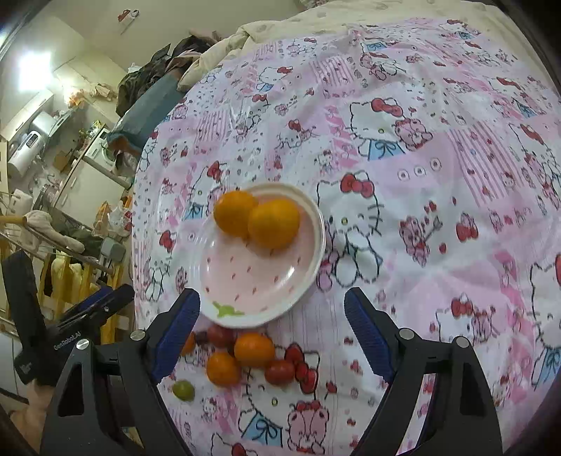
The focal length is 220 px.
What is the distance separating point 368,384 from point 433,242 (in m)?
0.151

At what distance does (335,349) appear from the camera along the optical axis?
0.576 ft

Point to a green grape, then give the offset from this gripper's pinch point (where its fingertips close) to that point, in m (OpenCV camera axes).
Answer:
(183, 389), offset (-0.119, 0.171, 0.085)

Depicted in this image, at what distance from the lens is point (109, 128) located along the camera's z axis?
6.594ft

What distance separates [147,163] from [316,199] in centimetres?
44.9

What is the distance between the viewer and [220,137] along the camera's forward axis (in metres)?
0.456

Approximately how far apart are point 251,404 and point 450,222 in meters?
0.292

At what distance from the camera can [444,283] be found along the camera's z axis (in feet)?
0.510

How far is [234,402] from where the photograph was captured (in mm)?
197

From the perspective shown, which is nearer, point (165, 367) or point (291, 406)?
point (165, 367)

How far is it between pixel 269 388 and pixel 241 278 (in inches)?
5.66

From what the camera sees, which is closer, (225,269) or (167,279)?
(225,269)

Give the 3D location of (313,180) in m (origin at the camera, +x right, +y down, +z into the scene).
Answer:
(0.055, -0.070, 0.276)

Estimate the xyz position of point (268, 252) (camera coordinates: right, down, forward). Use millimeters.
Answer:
(-5, 24, 278)

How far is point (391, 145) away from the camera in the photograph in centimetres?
23.3

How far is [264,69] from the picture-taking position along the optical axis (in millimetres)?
468

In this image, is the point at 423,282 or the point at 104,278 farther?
the point at 104,278

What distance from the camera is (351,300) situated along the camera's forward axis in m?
0.106

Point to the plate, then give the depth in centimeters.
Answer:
(309, 210), 25.3 centimeters
